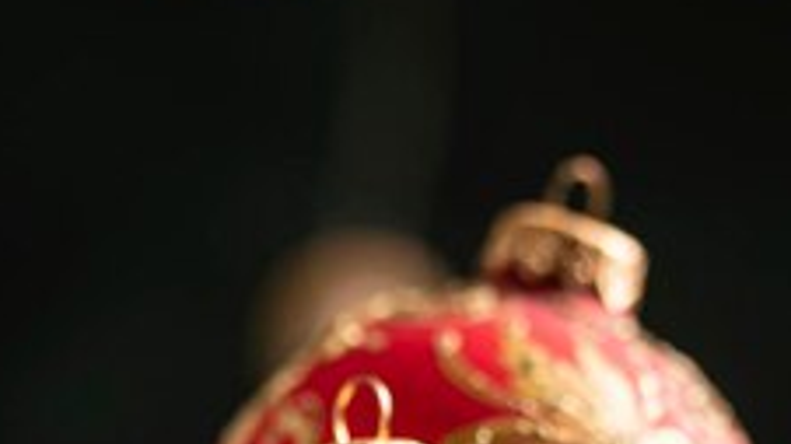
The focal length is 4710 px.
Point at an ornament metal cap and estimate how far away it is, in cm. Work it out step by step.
Pixel: (568, 239)
Opposite edges: (498, 218), (645, 267)
Apparent size = √((645 − 498)² + (267 − 218)²) = 155 px
Real size ≈ 2.4 cm
Distance = focal length × real size ÷ apparent size = 4710 × 2.4 ÷ 155 = 72.9 cm
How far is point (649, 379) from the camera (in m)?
0.701
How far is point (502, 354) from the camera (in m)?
0.691
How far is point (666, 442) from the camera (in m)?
0.692
